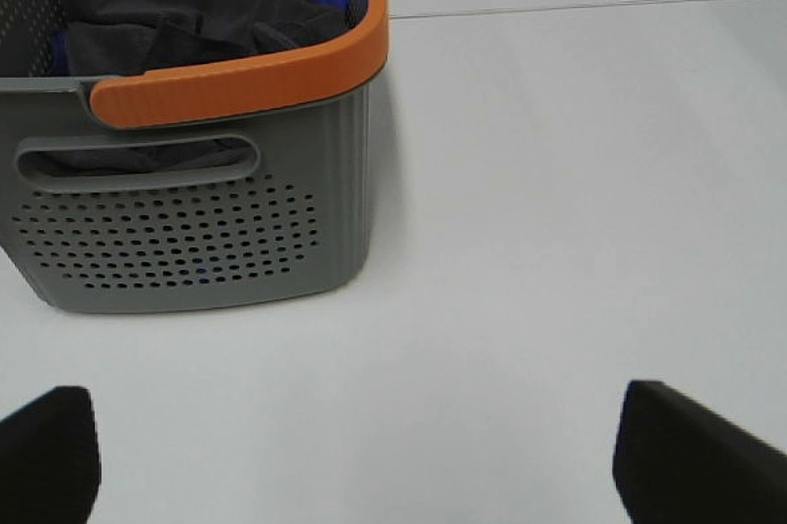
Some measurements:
Question: What's the along-axis gap between the gripper tips and the grey perforated basket located at [187, 233], in millimeters? A rough figure will do. Don't use digits.
Answer: two hundred fifty-nine millimetres

Question: Give me the side offset to the grey perforated basket located at [187, 233], measured from the fingertips. [millimeters] A rough figure will do. Don't use digits.
Answer: left by ninety-three millimetres

